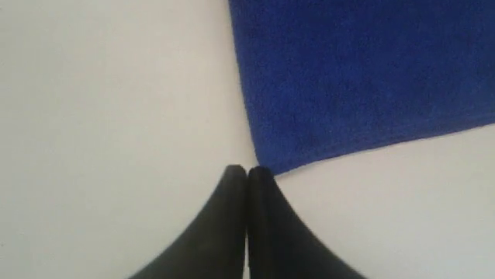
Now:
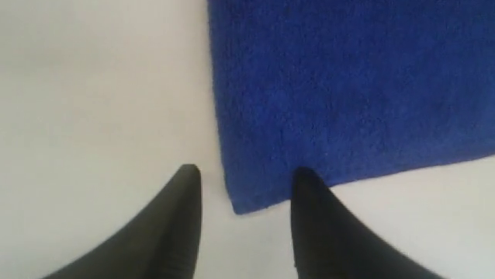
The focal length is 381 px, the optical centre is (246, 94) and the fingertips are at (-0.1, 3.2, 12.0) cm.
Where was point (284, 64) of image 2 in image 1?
[291, 66]
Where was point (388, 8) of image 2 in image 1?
[368, 19]
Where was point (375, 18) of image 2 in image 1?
[358, 27]
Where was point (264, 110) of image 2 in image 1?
[279, 101]
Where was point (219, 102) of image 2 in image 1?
[245, 97]
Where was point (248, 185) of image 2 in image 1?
[272, 155]
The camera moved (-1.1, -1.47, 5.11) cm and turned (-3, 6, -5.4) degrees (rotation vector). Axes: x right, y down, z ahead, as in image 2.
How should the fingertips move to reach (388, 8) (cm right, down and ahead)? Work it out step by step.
Match in image 1: (368, 19)
Lens distortion: small
With the camera's turn undone = (368, 19) rotated by (3, -6, 5.4) degrees = (334, 10)
Disparity in x = 334 - 388 = -54 px
Pixels from centre = 334 - 246 = 88 px
Depth = (focal length * move right - pixels from centre * move ahead) / disparity = (381 * (-1.1) - 88 * 5.11) / (-54) = (-419.1 - 449.68) / (-54) = -868.78 / (-54) = 16.1 cm
Right of the camera = (x - centre x) * depth / focal length = (388 - 246) * 16.1 / 381 = 6.0 cm
Down from the camera = (y - centre y) * depth / focal length = (8 - 94) * 16.1 / 381 = -3.6 cm
From the fingertips = (right, down, depth) - fingertips = (6.0, -3.6, 16.1) - (-0.1, 3.2, 12.0) = (6.1, -6.8, 4.1) cm
If I closed now, would that point be between the fingertips? no
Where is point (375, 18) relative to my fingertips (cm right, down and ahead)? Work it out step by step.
Match in image 1: (358, 27)
Lens distortion: small
With the camera's turn undone = (358, 27) rotated by (3, -6, 5.4) degrees = (323, 17)
Disparity in x = 323 - 375 = -52 px
Pixels from centre = 323 - 246 = 77 px
Depth = (focal length * move right - pixels from centre * move ahead) / disparity = (381 * (-1.1) - 77 * 5.11) / (-52) = (-419.1 - 393.47) / (-52) = -812.57 / (-52) = 15.6 cm
Right of the camera = (x - centre x) * depth / focal length = (375 - 246) * 15.6 / 381 = 5.3 cm
Down from the camera = (y - centre y) * depth / focal length = (18 - 94) * 15.6 / 381 = -3.1 cm
From the fingertips = (right, down, depth) - fingertips = (5.3, -3.1, 15.6) - (-0.1, 3.2, 12.0) = (5.4, -6.3, 3.6) cm
If I closed now, would that point be between the fingertips? no
